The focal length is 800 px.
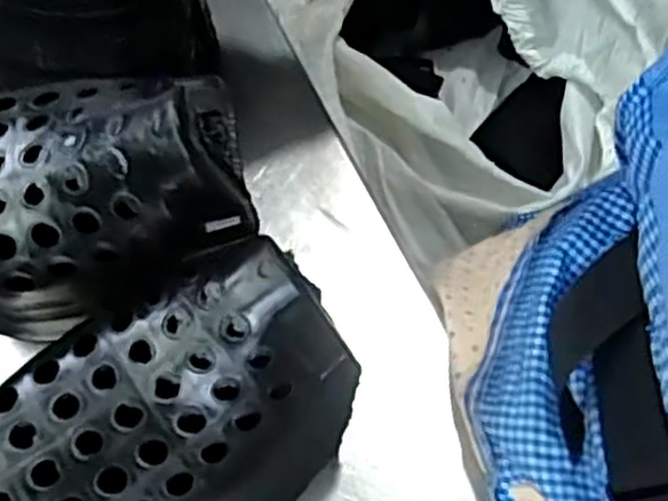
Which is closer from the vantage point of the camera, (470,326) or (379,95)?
(470,326)

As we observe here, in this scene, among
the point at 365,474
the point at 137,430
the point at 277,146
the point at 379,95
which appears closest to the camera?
the point at 137,430

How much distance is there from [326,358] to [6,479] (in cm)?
11.9

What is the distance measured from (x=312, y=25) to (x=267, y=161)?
385 millimetres

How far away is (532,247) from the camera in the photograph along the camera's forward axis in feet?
1.491

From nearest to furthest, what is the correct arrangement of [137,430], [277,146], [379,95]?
1. [137,430]
2. [277,146]
3. [379,95]

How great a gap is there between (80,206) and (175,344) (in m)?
0.060

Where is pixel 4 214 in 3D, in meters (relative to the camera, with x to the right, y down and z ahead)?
(-0.114, -0.014, 0.297)

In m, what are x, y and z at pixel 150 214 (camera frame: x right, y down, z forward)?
(-0.064, -0.014, 0.294)

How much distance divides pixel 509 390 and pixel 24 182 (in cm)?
24.1

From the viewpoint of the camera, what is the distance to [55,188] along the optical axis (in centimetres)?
29.3

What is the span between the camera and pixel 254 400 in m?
0.316

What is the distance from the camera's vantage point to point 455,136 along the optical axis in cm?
79.6

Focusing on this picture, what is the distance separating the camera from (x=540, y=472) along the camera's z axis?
0.372 m

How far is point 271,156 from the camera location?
0.518 meters

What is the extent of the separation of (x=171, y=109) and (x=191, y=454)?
0.128 m

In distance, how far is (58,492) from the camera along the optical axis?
29.9cm

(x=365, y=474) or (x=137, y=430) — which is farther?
(x=365, y=474)

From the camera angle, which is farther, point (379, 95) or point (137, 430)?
point (379, 95)

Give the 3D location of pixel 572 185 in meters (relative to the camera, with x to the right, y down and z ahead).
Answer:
(0.249, -0.067, 0.811)

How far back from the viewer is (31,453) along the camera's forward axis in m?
0.300

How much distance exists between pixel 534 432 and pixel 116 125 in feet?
0.769

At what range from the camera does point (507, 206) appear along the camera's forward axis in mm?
800
